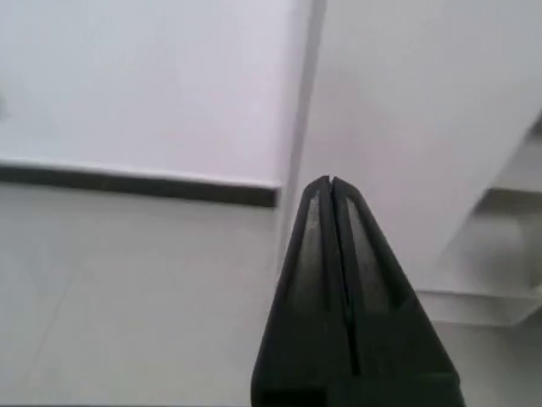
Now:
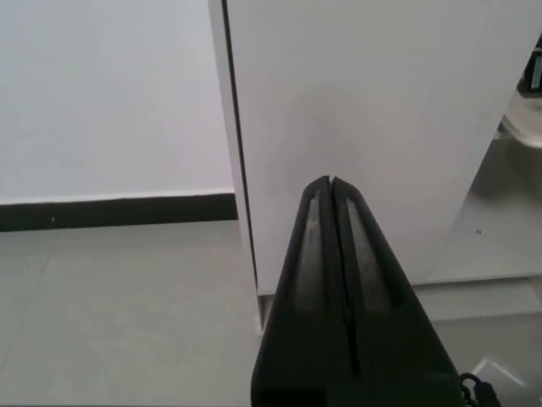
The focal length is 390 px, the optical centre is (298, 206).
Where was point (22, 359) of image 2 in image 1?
[77, 303]
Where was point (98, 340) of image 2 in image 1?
[138, 297]
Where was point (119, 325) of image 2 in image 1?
[154, 286]
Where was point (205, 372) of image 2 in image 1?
[220, 334]
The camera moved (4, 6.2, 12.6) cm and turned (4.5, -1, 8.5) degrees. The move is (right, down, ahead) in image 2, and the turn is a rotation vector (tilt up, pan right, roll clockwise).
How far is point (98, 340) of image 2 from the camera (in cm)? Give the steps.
Same point in image 1: (138, 297)
Lens distortion: small
Corrected for the turn = (138, 297) rotated by (-4.5, 1, -8.5) degrees = (160, 352)
Shift in x = 160 - 98 = 62 px
Pixels from centre = 160 - 298 = -138 px
Depth = (focal length · move right - pixels from centre · move ahead) / shift = (390 · 4 - (-138) · 12.6) / 62 = (1560 - (-1738.8)) / 62 = 3298.8 / 62 = 53.2 cm
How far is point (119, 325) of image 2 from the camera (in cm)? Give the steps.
Same point in image 1: (154, 286)
Lens distortion: small
Corrected for the turn = (154, 286) rotated by (-4.5, 1, -8.5) degrees = (175, 338)
Shift in x = 175 - 119 = 56 px
Pixels from centre = 175 - 298 = -123 px
Depth = (focal length · move right - pixels from centre · move ahead) / shift = (390 · 4 - (-123) · 12.6) / 56 = (1560 - (-1549.8)) / 56 = 3109.8 / 56 = 55.5 cm
